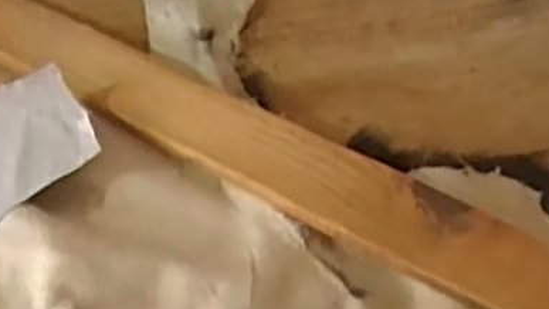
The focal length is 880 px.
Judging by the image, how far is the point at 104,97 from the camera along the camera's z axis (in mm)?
502

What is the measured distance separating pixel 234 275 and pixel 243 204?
0.05 m

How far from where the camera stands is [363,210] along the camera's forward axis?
1.433 feet

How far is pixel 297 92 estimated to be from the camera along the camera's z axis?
53.1 cm

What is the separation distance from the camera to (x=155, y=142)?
48.6cm

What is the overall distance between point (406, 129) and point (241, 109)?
9.9cm

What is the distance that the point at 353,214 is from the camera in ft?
1.43

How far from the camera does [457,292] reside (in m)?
0.40

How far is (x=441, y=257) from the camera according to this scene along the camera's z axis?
16.42 inches

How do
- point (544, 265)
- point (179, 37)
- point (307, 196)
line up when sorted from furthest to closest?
point (179, 37), point (307, 196), point (544, 265)

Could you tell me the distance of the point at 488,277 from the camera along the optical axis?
1.332ft

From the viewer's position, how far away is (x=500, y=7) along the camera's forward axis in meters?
0.57

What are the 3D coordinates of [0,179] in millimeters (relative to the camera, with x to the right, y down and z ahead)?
(-140, 13, 462)

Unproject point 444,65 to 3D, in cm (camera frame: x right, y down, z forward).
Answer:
(10.6, -5.5, 54.5)

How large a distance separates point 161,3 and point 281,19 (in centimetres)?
7.8

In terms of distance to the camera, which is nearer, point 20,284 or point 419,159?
point 20,284

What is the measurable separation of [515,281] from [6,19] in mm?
343

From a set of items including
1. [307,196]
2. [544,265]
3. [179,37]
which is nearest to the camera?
[544,265]

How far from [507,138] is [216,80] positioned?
172mm

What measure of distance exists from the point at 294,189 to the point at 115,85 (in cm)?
12.6

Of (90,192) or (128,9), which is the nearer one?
(90,192)

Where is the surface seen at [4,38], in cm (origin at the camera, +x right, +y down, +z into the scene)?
(-16.2, -7.0, 54.0)
